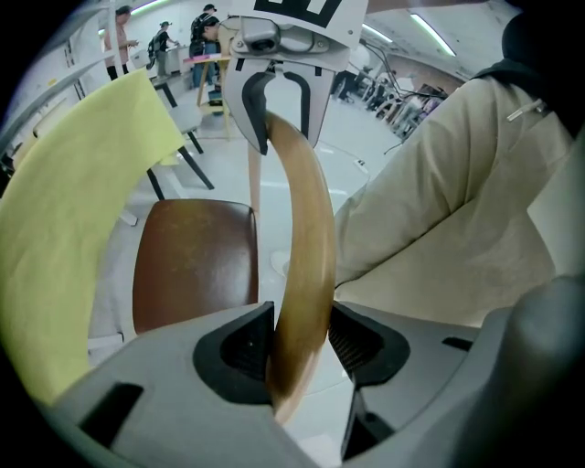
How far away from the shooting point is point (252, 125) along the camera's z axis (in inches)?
4.63

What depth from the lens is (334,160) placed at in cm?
127.8

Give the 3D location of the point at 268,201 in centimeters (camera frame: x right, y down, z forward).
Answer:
(-19.6, -22.8, 93.2)

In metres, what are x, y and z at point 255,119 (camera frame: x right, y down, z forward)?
(-0.042, -0.118, 0.114)

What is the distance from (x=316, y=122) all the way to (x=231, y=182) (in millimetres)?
989

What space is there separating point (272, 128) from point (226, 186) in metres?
0.937

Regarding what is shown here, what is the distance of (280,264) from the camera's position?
2.471ft

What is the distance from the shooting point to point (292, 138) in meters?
0.118

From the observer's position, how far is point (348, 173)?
1.247m

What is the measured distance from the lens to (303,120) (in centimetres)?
11.8

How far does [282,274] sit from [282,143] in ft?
2.277

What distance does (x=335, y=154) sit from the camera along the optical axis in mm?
1331

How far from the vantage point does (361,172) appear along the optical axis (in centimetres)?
130.8

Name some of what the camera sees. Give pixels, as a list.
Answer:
- backrest [305,228]

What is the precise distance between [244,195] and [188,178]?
492mm
